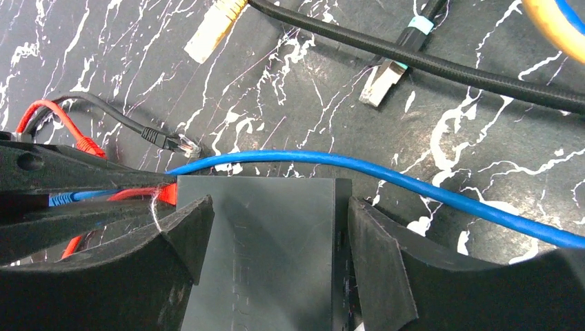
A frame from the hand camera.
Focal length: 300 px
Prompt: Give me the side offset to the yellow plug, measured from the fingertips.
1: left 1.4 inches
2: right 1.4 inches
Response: 1

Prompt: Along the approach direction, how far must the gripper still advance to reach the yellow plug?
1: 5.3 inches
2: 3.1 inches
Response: 2

